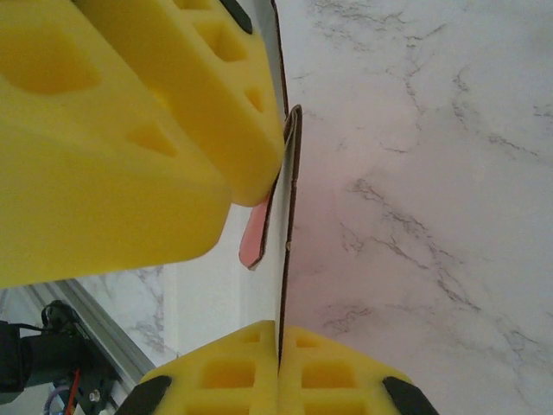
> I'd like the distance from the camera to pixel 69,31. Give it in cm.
Its depth is about 4.3 centimeters.
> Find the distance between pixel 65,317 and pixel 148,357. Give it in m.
roughly 0.195 meters
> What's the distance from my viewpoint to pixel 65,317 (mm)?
498 millimeters or so.
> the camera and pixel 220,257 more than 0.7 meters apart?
No
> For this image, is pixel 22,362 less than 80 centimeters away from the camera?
Yes
